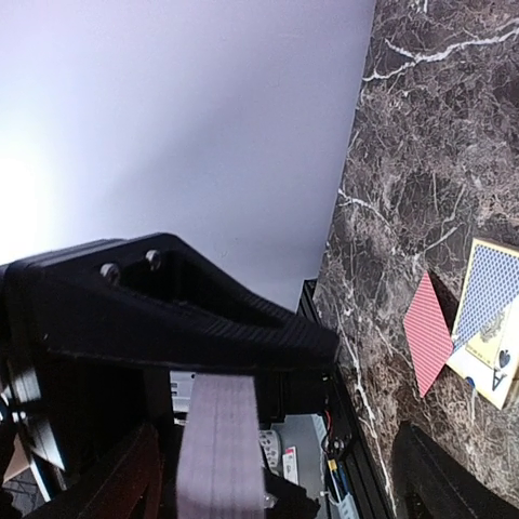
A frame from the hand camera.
(1) how far is the red-backed card in front of gripper along the direction its pointing
Solution: 15.9 cm along the approach axis.
(2) L/R offset to the red-backed card from the tips?
Solution: Probably 12.1 cm to the right.
